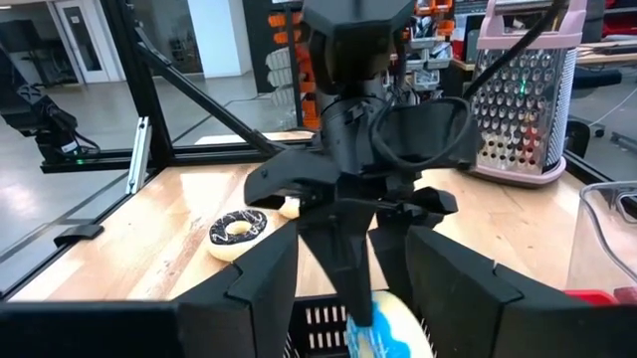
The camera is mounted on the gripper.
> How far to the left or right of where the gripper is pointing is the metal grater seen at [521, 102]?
Right 26.5 cm
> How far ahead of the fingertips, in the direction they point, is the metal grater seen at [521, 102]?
~35.2 cm
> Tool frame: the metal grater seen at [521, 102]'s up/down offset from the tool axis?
Up 0.2 cm
